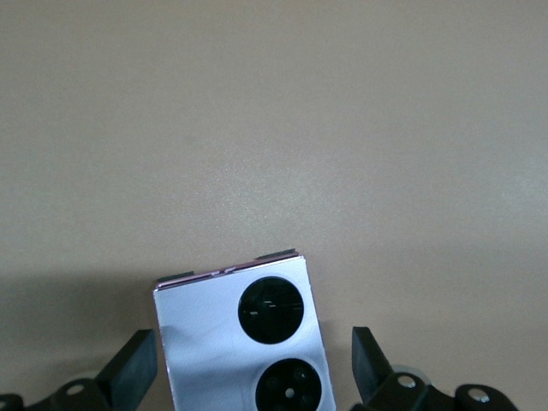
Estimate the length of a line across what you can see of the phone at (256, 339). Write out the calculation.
Physical span ≈ 7.1 cm
Edges: (165, 357), (319, 328)
Span in pixels = √((319 - 165)² + (357 - 328)²) = 157 px
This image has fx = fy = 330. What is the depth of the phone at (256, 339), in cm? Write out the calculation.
Distance = focal length × physical span / span in pixels = 330 × 7.1 / 157 = 14.9 cm
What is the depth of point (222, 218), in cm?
17.6
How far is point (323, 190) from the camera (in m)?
0.190
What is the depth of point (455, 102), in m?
0.217
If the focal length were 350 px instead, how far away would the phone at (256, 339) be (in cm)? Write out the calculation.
Distance = focal length × physical span / span in pixels = 350 × 7.1 / 157 = 15.8 cm
